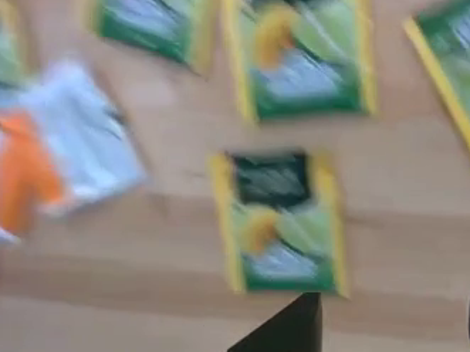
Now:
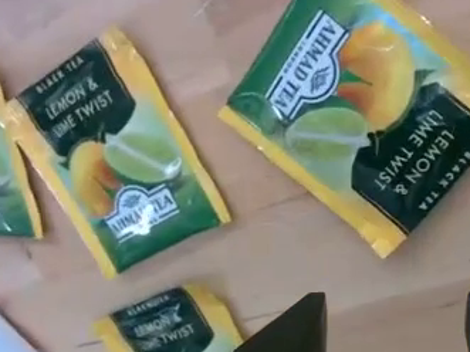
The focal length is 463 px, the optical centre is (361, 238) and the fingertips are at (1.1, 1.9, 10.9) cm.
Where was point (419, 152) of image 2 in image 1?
out of view
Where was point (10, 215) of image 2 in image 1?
[178, 40]
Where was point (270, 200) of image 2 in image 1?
[414, 108]
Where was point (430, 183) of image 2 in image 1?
out of view
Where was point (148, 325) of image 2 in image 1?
[260, 174]
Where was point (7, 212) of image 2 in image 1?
[176, 38]
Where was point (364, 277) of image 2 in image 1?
[461, 194]
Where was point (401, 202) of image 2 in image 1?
out of view
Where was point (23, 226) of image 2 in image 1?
[185, 55]
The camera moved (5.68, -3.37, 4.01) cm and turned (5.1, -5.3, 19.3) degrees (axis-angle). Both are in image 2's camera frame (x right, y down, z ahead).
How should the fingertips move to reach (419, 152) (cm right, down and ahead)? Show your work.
Match in image 1: out of view, so can't triangulate
Depth ≈ 14.4 cm
Right of the camera = (x − centre x) × depth ÷ focal length = (419 − 361) × 14.4 ÷ 463 = 1.8 cm
Down from the camera = (y − centre y) × depth ÷ focal length = (152 − 238) × 14.4 ÷ 463 = -2.7 cm
From the fingertips = (right, down, depth) − fingertips = (1.8, -2.7, 14.4) − (1.1, 1.9, 10.9) = (0.7, -4.6, 3.5) cm
Between the fingers? no
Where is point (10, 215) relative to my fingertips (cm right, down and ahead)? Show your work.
Match in image 1: (178, 40)
Lens distortion: small
Corrected for the turn = (178, 40) rotated by (-5.1, 5.3, -19.3) degrees = (185, 152)
Disparity in x = 185 − 10 = 175 px
Pixels from centre = 185 − 361 = -176 px
Depth = (focal length × move right − pixels from centre × move ahead) ÷ disparity = (463 × 5.68 − (-176) × 4.01) ÷ 175 = (2629.84 − (-705.76)) ÷ 175 = 3335.6 ÷ 175 = 19.1 cm
Right of the camera ≈ -14.7 cm
Down from the camera ≈ -1.0 cm
From the fingertips = (right, down, depth) − fingertips = (-14.7, -1.0, 19.1) − (1.1, 1.9, 10.9) = (-15.8, -2.9, 8.2) cm
Between the fingers? no
